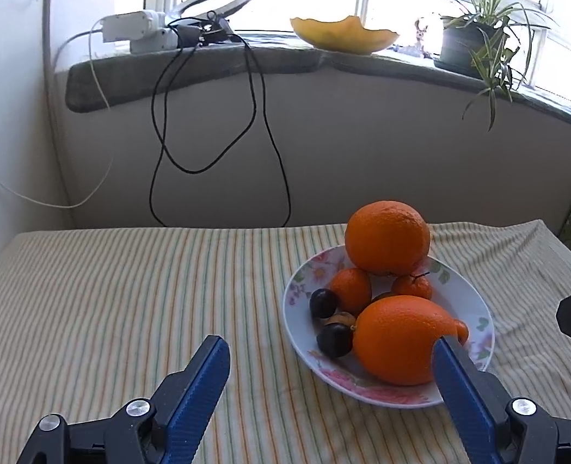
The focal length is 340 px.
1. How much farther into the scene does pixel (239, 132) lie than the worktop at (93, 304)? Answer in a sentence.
With the worktop at (93, 304) set to zero depth, pixel (239, 132) sits at 0.228 m.
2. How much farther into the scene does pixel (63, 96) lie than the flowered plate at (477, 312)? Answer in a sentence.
With the flowered plate at (477, 312) set to zero depth, pixel (63, 96) sits at 0.183 m.
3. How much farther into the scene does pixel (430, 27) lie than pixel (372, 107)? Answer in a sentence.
With pixel (372, 107) set to zero depth, pixel (430, 27) sits at 0.496 m.
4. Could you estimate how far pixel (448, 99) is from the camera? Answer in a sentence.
Relative to the camera, pixel (448, 99) sits at a depth of 0.498 m.
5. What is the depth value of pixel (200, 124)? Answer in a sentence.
Pixel (200, 124) is at a depth of 0.496 m.
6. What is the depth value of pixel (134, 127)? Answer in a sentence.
In camera coordinates, pixel (134, 127) has a depth of 0.484 m.
